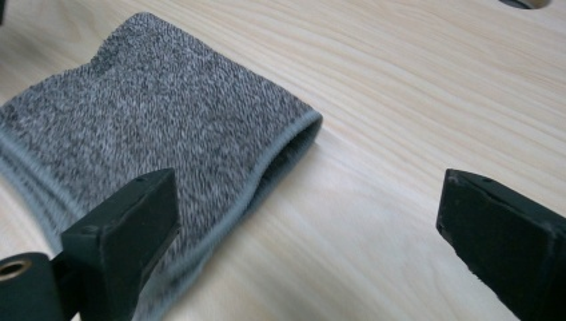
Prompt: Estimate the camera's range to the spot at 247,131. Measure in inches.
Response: approx. 6.0 inches

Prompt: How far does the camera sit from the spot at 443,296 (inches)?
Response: approx. 5.3 inches

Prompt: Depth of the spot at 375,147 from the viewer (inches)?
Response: approx. 6.9 inches

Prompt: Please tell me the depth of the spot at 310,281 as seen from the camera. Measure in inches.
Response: approx. 5.5 inches

